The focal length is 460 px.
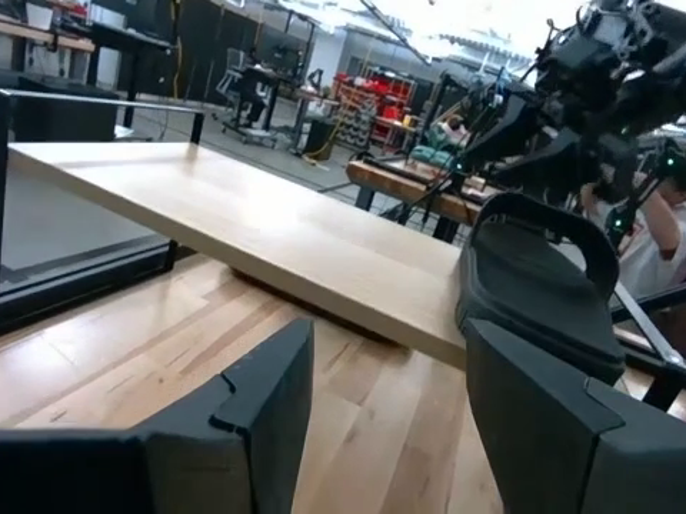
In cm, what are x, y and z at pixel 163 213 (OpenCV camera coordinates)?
(-11.1, -2.7, 28.9)

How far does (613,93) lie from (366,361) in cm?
35.8

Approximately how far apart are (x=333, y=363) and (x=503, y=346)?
38.3 cm

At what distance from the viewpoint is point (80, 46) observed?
3282 mm

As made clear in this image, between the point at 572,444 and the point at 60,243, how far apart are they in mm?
2430

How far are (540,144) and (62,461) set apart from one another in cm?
53.7

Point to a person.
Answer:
[673, 186]

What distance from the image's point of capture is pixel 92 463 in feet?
0.113

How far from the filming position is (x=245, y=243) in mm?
280

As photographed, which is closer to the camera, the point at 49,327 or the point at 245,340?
the point at 49,327

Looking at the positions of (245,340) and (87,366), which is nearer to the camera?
(87,366)

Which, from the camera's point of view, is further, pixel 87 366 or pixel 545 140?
pixel 545 140

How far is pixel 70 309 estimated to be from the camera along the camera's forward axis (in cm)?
40.9

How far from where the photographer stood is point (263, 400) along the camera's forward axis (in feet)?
0.219

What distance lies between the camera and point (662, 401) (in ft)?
0.659

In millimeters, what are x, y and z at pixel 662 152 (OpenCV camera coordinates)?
(296, -97, 418)

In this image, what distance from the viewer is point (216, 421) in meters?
0.060

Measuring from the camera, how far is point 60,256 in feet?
6.590
